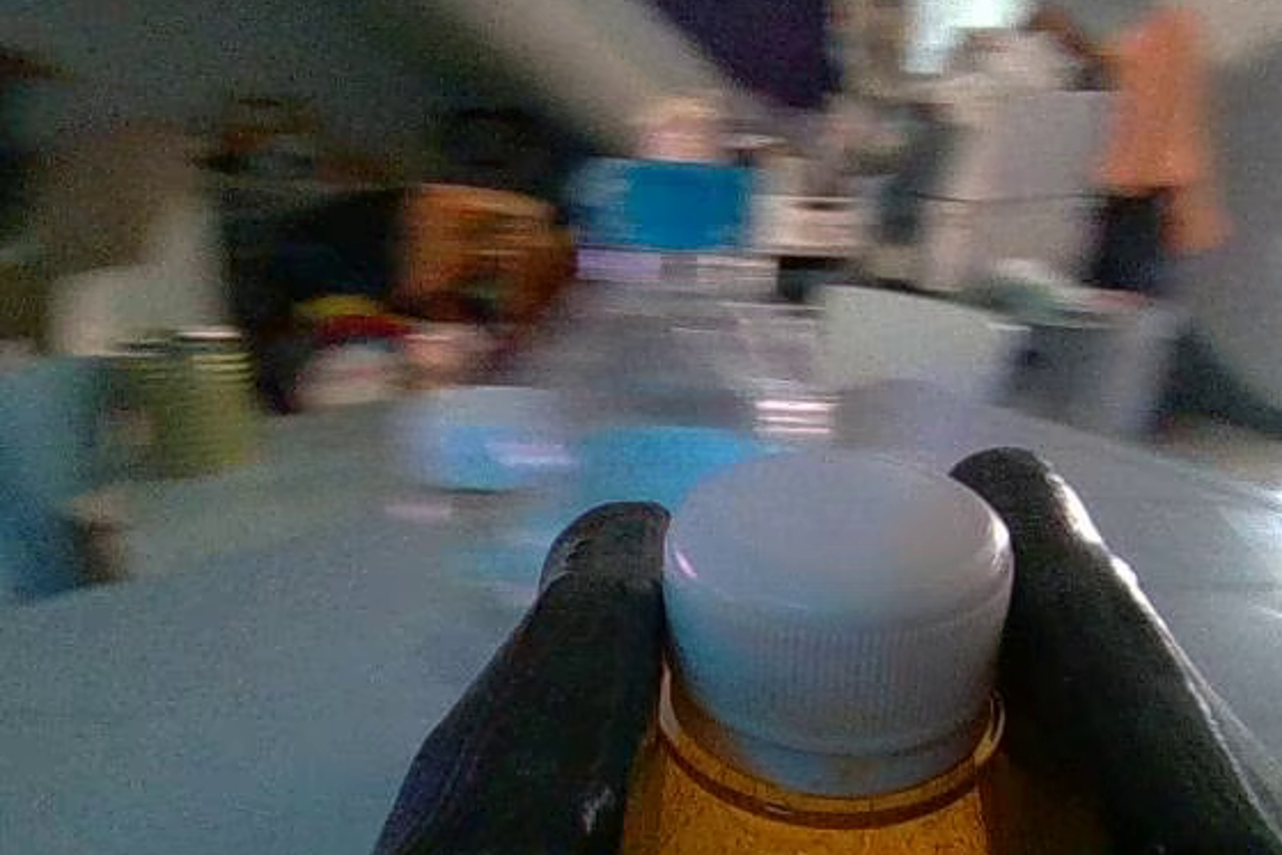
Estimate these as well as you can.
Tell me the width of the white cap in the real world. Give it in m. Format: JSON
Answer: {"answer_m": 0.026}
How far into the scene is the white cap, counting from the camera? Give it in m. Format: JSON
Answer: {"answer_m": 0.069}
